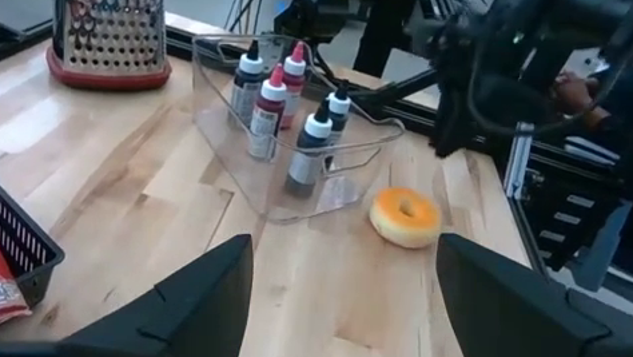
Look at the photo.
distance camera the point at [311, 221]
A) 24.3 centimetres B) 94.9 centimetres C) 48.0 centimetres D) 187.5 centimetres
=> C
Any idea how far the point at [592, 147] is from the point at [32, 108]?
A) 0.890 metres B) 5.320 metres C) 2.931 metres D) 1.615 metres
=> A
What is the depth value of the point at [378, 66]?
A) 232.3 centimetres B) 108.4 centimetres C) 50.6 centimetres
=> B
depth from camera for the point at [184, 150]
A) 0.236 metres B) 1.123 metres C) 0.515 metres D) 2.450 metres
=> C
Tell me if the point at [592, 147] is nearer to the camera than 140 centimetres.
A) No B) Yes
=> B
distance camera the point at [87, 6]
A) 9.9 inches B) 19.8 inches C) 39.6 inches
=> B
